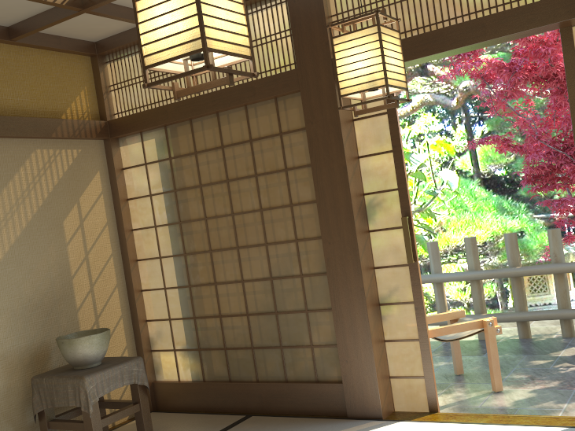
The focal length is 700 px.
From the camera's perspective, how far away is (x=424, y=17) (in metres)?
4.27

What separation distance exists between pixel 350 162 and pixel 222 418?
2100 mm

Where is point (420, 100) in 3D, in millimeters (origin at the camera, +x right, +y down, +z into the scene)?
(1954, -1691, 10346)

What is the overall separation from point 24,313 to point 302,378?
1.99 m

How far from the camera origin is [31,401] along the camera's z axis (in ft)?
15.5

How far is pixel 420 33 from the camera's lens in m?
4.29

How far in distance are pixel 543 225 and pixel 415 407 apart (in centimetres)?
611

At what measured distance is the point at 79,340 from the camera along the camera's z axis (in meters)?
4.51

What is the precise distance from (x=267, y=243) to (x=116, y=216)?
4.59 ft

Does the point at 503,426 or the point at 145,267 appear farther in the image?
the point at 145,267

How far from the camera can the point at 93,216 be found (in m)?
5.43

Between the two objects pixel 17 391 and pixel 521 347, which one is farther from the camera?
pixel 521 347

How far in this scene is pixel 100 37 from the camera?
18.0 ft

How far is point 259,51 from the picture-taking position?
4.90 metres

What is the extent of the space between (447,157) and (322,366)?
6.14 metres

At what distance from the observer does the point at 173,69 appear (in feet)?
6.61

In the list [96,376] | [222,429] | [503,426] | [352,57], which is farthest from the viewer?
[222,429]

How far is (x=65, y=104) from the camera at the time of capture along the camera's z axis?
534 cm

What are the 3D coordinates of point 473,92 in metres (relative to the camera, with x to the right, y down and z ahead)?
(2.69, -1.77, 10.16)

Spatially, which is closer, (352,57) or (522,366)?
(352,57)

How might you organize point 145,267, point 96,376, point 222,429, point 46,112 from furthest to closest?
point 145,267
point 46,112
point 222,429
point 96,376

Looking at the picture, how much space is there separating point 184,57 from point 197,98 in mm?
3320

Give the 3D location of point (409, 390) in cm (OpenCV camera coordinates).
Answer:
(81, 117, 463)
